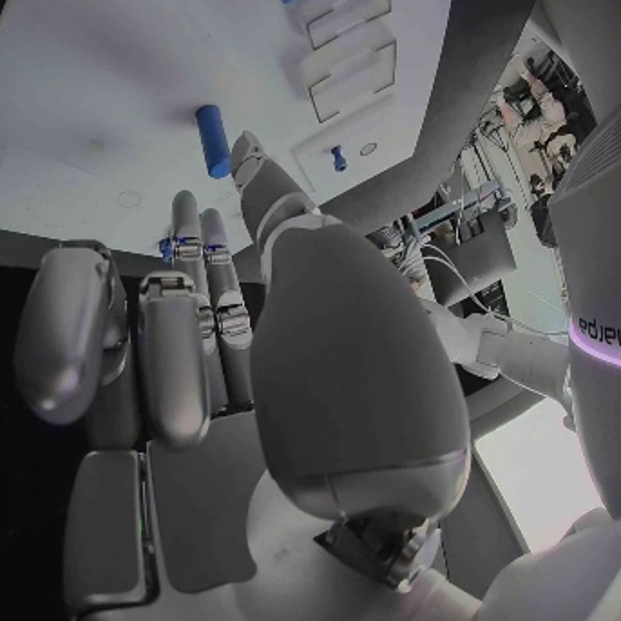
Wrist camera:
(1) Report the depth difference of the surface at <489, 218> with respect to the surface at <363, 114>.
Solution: 114.4 cm
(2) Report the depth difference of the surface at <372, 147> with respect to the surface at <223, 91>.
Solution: 13.8 cm
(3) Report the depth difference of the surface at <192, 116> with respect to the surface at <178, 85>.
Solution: 2.7 cm
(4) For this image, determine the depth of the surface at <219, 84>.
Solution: 12.1 cm
